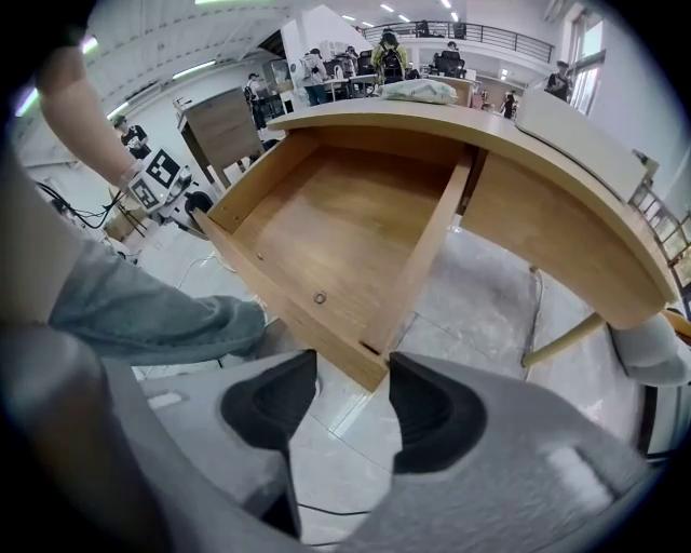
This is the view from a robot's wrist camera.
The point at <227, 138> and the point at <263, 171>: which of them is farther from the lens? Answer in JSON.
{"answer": "point at <227, 138>"}
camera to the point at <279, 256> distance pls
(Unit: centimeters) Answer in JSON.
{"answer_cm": 23.8}
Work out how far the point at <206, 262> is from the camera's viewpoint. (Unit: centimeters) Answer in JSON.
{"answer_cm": 71.3}
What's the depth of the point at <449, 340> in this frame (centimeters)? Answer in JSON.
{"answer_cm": 41.6}
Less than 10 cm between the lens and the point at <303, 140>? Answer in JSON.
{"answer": false}
